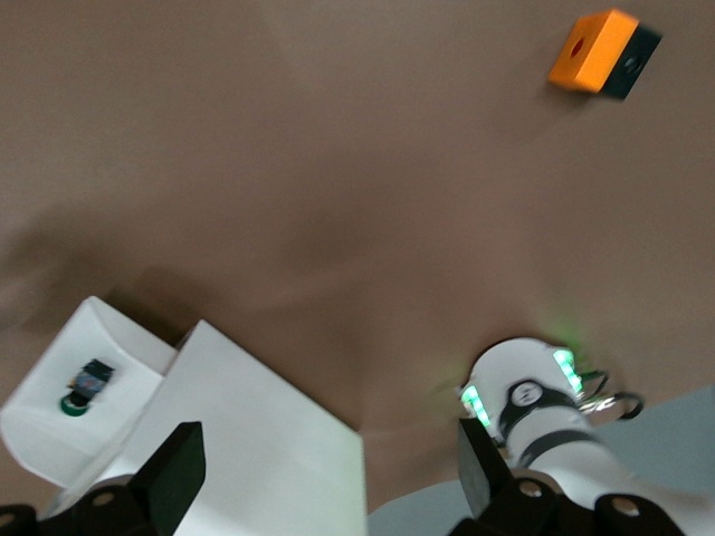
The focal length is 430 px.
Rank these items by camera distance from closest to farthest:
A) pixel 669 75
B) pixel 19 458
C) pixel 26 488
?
pixel 669 75, pixel 19 458, pixel 26 488

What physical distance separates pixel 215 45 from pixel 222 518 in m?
0.527

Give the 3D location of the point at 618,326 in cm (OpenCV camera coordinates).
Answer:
(41.3, 9.1, 68.6)

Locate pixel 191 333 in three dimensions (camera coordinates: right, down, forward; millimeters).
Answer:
(-245, 92, 626)

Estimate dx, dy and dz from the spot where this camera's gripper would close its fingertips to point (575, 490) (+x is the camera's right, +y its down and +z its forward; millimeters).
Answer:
(246, 181, 303)

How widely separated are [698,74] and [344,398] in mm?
674

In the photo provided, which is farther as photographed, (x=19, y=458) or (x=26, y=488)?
(x=26, y=488)

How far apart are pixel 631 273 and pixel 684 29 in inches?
12.67

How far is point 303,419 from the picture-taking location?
67.0 cm

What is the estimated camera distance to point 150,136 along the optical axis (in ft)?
1.809

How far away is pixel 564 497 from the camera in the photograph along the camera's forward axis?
107mm

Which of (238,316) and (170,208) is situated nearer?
(170,208)

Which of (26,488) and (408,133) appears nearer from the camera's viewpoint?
(408,133)

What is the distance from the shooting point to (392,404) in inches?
29.29

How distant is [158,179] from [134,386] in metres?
0.307

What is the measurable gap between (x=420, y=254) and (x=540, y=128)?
227mm

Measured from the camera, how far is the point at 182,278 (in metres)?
0.636

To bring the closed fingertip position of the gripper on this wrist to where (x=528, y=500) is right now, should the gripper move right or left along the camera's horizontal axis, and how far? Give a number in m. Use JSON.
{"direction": "right", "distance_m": 0.050}

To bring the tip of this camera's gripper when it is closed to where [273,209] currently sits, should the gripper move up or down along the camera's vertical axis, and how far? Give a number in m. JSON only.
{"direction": "up", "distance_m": 0.143}

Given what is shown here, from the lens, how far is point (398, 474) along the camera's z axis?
32.08 inches

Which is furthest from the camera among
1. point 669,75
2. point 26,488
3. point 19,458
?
point 26,488

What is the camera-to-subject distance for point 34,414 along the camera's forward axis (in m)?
0.599

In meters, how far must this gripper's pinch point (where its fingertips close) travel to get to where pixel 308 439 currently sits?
0.520

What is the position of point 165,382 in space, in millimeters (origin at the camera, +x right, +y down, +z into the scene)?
(-232, 134, 512)

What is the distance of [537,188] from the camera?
589 mm

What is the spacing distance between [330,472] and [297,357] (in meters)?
0.179

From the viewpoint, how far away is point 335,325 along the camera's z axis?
2.212 feet
